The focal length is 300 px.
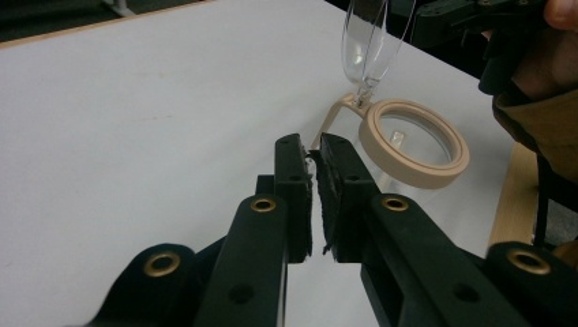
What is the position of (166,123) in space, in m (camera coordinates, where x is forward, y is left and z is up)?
(0.294, 0.122, 0.040)

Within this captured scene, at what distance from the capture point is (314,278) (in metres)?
0.226

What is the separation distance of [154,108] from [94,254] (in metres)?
0.156

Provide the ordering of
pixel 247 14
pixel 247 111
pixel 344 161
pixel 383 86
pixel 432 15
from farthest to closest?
pixel 247 14
pixel 383 86
pixel 247 111
pixel 432 15
pixel 344 161

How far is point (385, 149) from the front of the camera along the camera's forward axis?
0.657ft

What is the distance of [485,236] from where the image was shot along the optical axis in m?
0.295

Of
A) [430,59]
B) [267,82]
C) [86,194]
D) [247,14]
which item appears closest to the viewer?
[86,194]

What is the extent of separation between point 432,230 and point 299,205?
34 mm

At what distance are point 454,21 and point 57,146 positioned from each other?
1.066ft

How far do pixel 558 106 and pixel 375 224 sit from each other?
0.948ft

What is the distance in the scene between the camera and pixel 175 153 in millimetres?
272

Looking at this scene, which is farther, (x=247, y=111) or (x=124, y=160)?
(x=247, y=111)

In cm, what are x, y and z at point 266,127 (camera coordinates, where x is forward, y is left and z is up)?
(32.4, 2.5, 4.0)

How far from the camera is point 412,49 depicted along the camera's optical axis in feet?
1.832

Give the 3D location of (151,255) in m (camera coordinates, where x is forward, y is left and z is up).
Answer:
(0.061, 0.029, -0.019)

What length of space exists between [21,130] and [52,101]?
0.135ft

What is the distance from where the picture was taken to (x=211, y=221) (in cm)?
23.7

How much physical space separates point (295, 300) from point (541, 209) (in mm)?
319

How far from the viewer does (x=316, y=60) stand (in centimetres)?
44.7

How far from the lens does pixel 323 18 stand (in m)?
0.566

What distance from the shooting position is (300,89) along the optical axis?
38.6cm

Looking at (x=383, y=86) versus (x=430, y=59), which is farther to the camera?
(x=430, y=59)

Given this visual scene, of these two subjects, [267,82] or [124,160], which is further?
[267,82]
